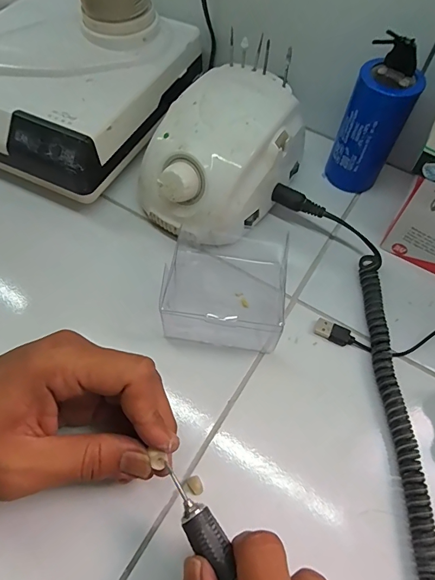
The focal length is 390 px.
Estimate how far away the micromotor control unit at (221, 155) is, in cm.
33.3
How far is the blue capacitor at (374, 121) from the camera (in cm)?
33.2
